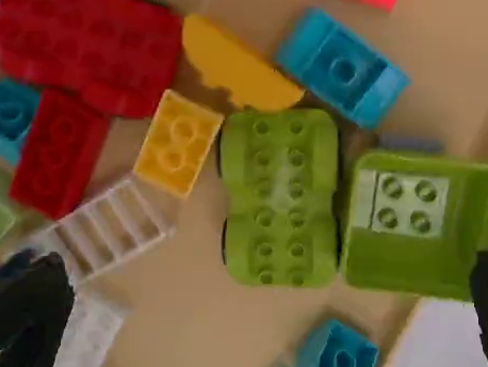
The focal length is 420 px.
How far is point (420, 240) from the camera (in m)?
0.197
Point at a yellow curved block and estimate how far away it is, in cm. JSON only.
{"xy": [226, 65], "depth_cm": 19.4}
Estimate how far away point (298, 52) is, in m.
0.202
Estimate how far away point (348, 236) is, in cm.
18.5
